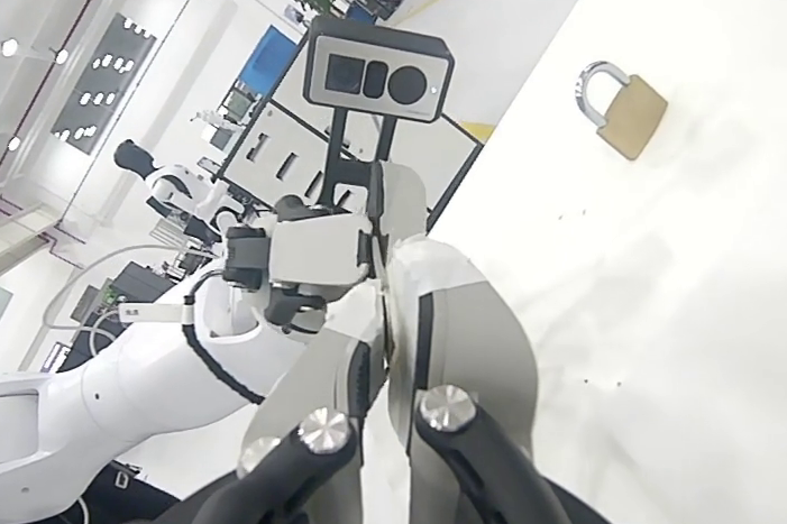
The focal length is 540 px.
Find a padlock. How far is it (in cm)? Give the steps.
Location: (630, 122)
Endpoints: (597, 129), (639, 77)
Size in the image = sqrt((639 - 597)**2 + (129 - 77)**2) = 67 px
Real size ~ 4.3 cm
Depth = focal length * real size / size in the image = 540 * 4.3 / 67 = 34.7 cm
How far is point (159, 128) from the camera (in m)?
5.96
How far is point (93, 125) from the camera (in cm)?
594.0
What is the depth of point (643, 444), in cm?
24.7
